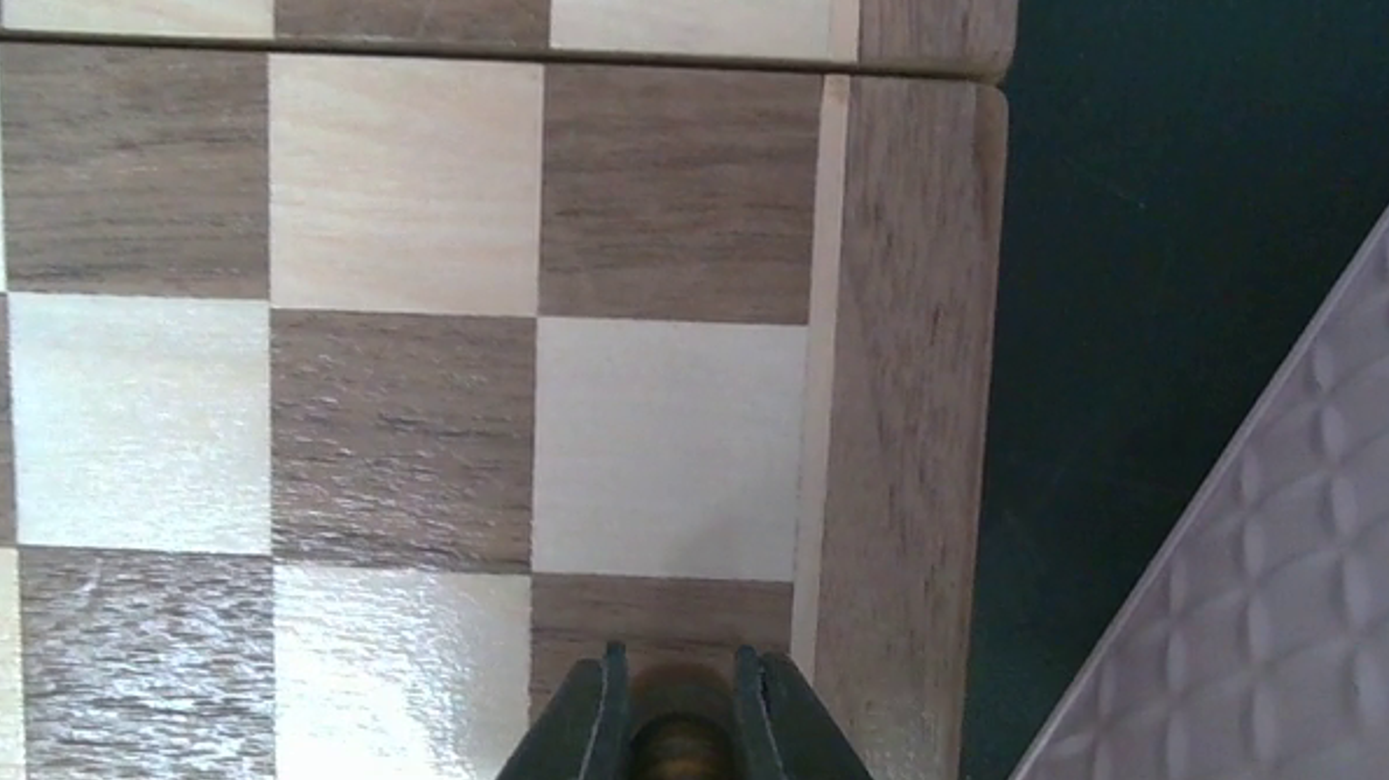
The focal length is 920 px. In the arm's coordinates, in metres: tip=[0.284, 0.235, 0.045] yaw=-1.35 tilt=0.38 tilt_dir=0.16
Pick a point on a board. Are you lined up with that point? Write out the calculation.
Board: at (909, 360)
Spot straight below the gripper: (680, 703)
Error right in the image ≈ 0.026 m
Error up in the image ≈ 0.035 m
Image right, in the arm's axes = (cos(yaw), sin(yaw)) = (cos(-1.35), sin(-1.35)) = (0.219, -0.976)
Image up, in the arm's axes = (-sin(yaw), cos(yaw)) = (0.976, 0.219)
Move = error right × image right + error up × image up = 0.026 × (0.219, -0.976) + 0.035 × (0.976, 0.219) = (0.040, -0.018) m
Target = tip + move = (0.284, 0.235) + (0.040, -0.018) = (0.324, 0.217) m
Length of the move = √(0.040² + (-0.018)²) = 0.044 m
Lined up (within 0.02 m)? 0.044 ≥ 0.02, so no
